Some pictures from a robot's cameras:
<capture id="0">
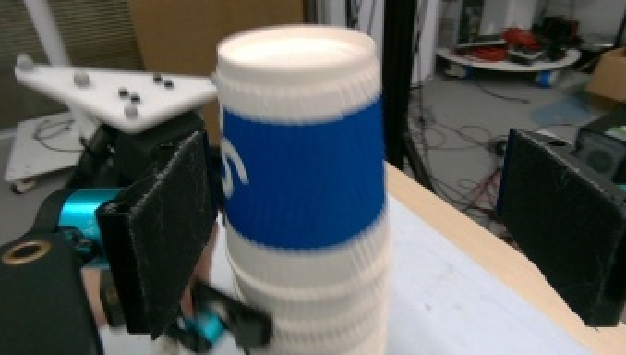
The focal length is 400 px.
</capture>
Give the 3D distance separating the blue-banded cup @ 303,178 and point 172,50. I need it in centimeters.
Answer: about 174 centimetres
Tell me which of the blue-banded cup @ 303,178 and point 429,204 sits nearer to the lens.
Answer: the blue-banded cup @ 303,178
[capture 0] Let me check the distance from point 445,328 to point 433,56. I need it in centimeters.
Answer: about 219 centimetres
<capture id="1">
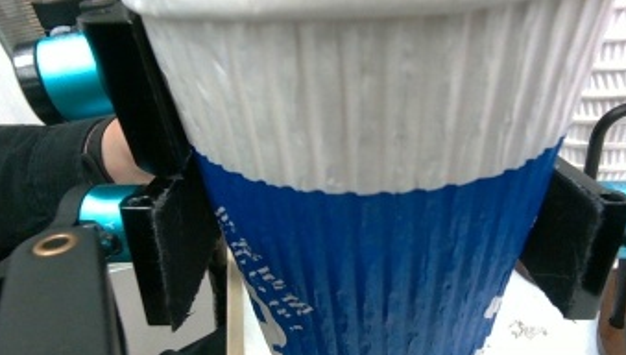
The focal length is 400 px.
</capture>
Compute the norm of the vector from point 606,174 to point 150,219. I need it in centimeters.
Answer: about 24 centimetres
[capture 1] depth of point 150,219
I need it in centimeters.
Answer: about 8 centimetres
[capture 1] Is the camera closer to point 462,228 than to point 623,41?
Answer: yes
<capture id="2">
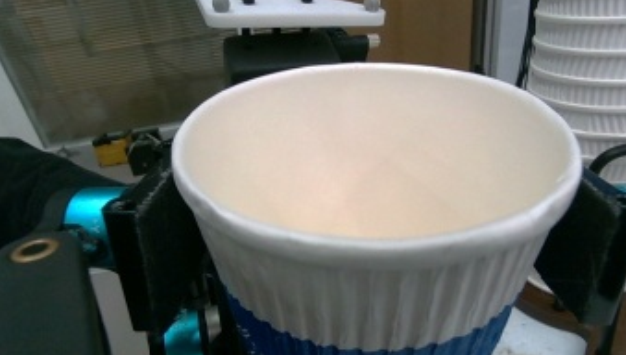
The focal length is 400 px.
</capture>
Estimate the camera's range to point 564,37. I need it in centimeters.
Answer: about 21 centimetres
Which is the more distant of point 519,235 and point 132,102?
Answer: point 132,102
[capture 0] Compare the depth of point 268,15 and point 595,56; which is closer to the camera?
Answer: point 268,15
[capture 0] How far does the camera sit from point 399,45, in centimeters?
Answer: about 127 centimetres
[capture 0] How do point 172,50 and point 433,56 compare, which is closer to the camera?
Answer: point 172,50
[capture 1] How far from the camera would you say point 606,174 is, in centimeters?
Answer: about 22 centimetres
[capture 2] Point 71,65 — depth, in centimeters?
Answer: about 214 centimetres
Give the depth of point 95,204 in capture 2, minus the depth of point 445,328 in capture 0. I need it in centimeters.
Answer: -31 centimetres
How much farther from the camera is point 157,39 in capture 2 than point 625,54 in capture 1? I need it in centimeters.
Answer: 201 centimetres
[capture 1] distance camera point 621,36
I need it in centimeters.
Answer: about 19 centimetres
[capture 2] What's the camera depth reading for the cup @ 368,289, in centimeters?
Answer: about 5 centimetres
